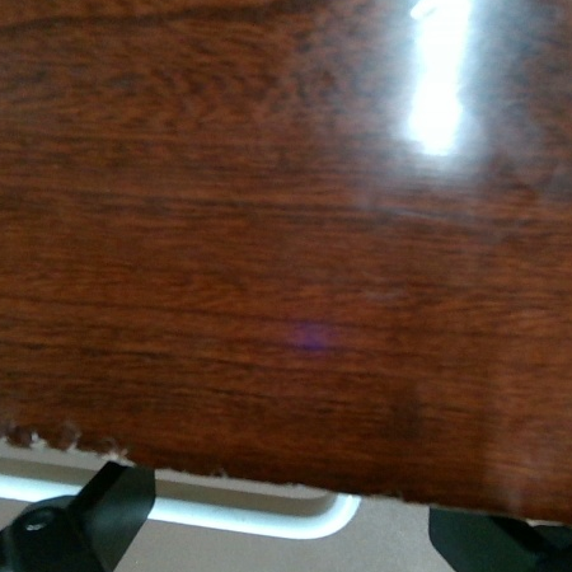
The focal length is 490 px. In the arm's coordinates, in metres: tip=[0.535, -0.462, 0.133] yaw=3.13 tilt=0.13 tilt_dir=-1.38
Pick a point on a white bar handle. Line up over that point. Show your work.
White bar handle: pixel (235, 516)
Where the gripper would land: (298, 467)
Offset right in the picture: about -0.019 m
Offset up in the picture: about -0.011 m
Picture right, in the arm's axes = (cos(yaw), sin(yaw)) = (cos(3.13), sin(3.13)) = (-1.000, 0.012)
Picture up, in the arm's axes = (-sin(yaw), cos(yaw)) = (-0.012, -1.000)
Move = offset right * picture right + offset up * picture up = -0.019 * (-1.000, 0.012) + (-0.011) * (-0.012, -1.000) = (0.019, 0.011) m
Goal = tip + move = (0.535, -0.462) + (0.019, 0.011) = (0.554, -0.451) m
Distance to move = sqrt(0.019^2 + 0.011^2) = 0.022 m
Already lined up (within 0.02 m)? 0.022 >= 0.02, so no
